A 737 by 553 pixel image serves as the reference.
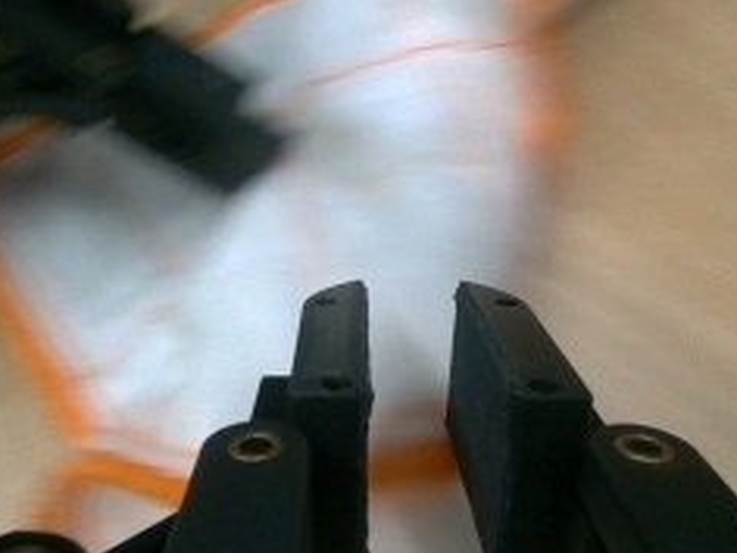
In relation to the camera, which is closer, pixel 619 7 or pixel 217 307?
pixel 217 307

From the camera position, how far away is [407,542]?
0.134m

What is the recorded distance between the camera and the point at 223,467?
0.214 feet

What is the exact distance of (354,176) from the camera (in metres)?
0.182

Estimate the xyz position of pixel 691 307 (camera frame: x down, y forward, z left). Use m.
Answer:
(0.007, 0.157, -0.074)

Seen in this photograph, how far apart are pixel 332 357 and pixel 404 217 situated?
9.4 cm

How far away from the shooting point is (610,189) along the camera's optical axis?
179mm

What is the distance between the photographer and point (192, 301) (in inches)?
6.71

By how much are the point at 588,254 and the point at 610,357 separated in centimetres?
2.8

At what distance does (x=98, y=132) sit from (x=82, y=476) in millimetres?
114

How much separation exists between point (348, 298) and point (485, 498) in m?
0.034

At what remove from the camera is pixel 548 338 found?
0.285 ft

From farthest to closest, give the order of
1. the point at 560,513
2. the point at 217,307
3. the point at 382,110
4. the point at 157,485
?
the point at 382,110 → the point at 217,307 → the point at 157,485 → the point at 560,513

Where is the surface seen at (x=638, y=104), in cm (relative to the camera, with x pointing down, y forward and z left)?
(-4.8, 19.6, -7.6)

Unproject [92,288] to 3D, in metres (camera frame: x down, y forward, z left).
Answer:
(0.003, 0.179, 0.074)

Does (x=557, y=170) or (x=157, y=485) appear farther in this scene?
(x=557, y=170)

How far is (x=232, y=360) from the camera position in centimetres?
16.0

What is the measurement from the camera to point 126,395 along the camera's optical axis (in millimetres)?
159

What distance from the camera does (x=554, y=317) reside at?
16.0 cm

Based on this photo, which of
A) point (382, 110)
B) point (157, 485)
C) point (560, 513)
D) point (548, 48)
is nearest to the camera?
point (560, 513)

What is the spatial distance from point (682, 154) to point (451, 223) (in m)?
0.067

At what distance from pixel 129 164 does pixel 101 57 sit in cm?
5.0

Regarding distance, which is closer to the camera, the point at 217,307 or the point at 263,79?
the point at 217,307
